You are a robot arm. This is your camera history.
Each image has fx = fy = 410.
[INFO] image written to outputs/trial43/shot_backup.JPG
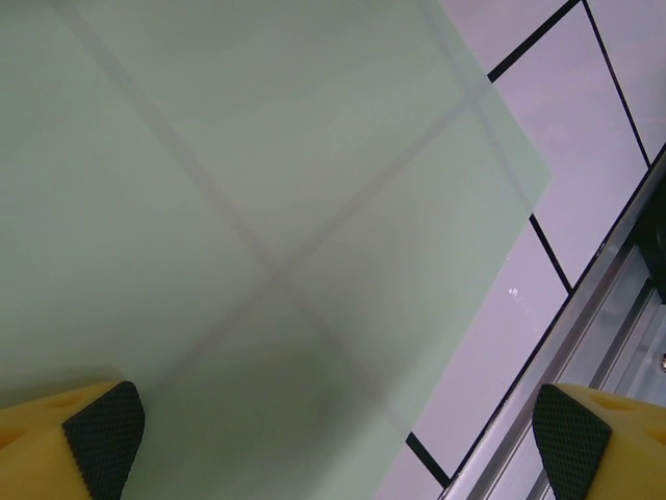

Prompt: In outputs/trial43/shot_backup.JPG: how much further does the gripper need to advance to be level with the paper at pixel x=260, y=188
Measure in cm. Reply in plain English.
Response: Along the gripper's pointing direction, the paper at pixel x=260, y=188 lies ahead of the fingertips by 4.0 cm.

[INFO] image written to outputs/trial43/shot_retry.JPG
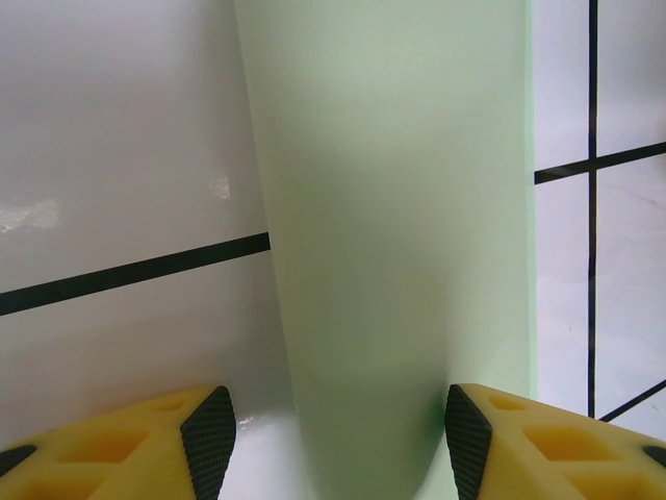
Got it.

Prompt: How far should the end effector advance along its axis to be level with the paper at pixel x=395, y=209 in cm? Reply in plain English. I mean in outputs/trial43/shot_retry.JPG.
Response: The axial distance from the jaws to the paper at pixel x=395, y=209 is 2.5 cm.

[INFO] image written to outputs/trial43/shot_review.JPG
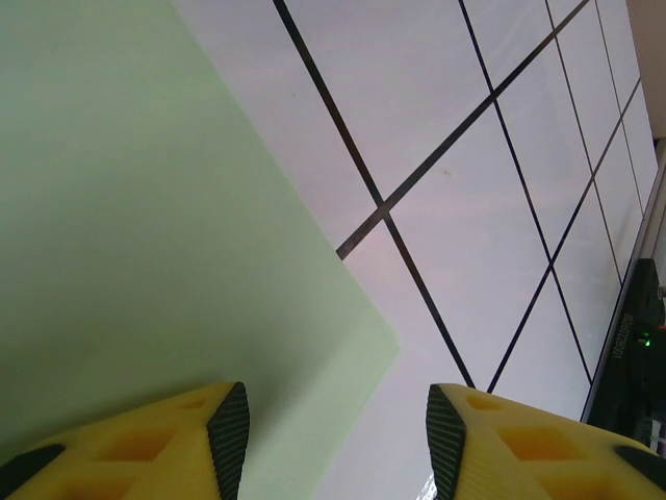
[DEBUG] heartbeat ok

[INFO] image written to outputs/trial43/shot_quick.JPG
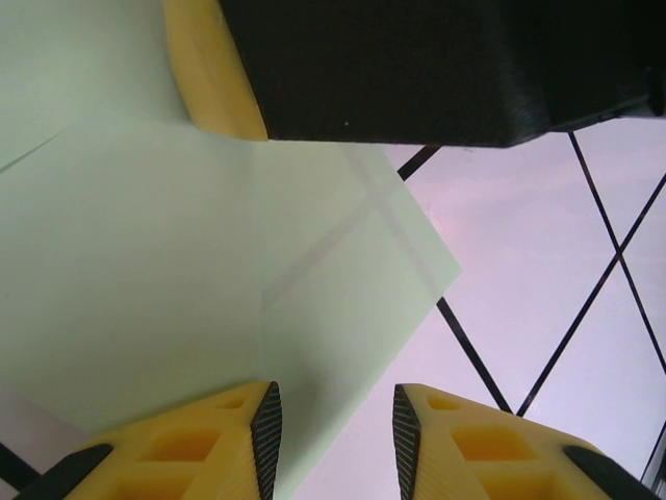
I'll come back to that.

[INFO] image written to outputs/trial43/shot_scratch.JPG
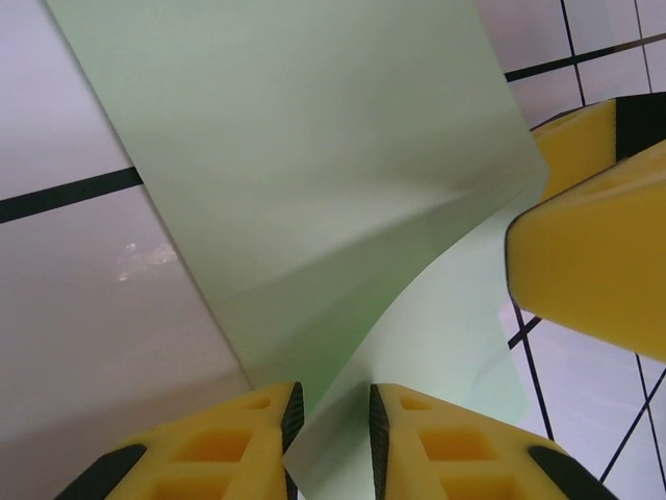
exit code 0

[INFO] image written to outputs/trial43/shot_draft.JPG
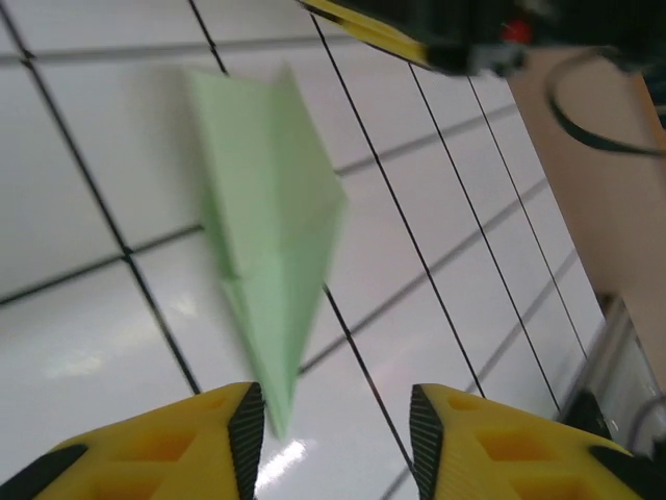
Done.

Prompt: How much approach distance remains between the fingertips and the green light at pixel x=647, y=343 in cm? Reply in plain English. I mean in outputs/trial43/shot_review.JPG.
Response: The forward distance from the fingertips along the gripper's pointing direction to the green light at pixel x=647, y=343 is 16.7 cm.

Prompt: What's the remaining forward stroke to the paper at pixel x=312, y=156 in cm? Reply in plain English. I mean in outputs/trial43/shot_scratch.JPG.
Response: Along the gripper's pointing direction, the paper at pixel x=312, y=156 lies ahead of the fingertips by 4.5 cm.

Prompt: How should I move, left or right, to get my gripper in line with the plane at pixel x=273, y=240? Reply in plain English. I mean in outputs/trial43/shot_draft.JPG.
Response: In the photo, the plane at pixel x=273, y=240 is found to the left of the gripper.

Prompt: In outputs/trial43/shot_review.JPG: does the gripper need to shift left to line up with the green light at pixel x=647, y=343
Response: No

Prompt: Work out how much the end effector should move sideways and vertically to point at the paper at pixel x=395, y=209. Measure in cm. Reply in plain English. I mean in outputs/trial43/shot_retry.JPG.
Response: To face the paper at pixel x=395, y=209 head-on, the hand should translate 1.4 cm right and 3.8 cm up.

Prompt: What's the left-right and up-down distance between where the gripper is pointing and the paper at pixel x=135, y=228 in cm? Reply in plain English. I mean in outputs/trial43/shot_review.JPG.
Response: Aiming the tool tip at the paper at pixel x=135, y=228 without moving forward requires 4.3 cm left and 3.8 cm up.

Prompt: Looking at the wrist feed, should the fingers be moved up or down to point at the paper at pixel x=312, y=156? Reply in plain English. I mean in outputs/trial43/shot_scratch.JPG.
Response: In the wrist camera image, pointing straight at the paper at pixel x=312, y=156 requires the gripper to move up.

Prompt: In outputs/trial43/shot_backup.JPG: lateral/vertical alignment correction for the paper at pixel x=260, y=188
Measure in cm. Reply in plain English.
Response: The gripper is lined up with the paper at pixel x=260, y=188 once it moves 2.1 cm left and 3.8 cm up.

